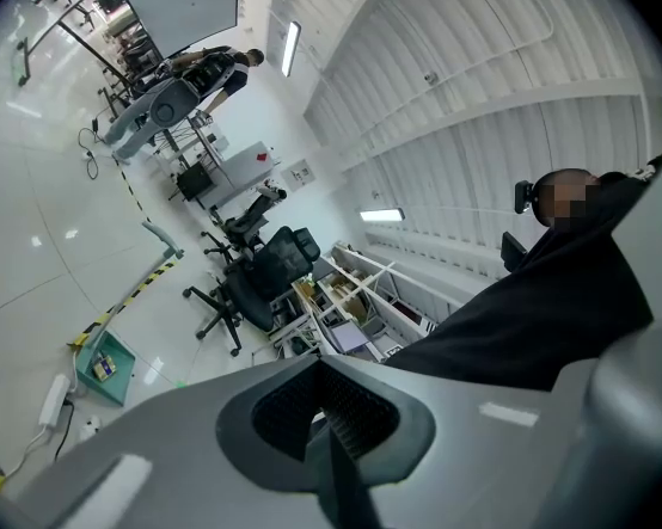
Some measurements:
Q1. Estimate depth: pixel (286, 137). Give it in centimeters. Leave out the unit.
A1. 333.2

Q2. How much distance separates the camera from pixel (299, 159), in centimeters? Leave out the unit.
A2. 353.8

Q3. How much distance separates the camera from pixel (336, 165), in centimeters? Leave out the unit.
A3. 387.6

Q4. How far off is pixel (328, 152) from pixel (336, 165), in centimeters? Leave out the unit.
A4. 35.4

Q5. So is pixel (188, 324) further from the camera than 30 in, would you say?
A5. Yep

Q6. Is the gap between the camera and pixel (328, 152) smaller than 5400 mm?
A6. Yep

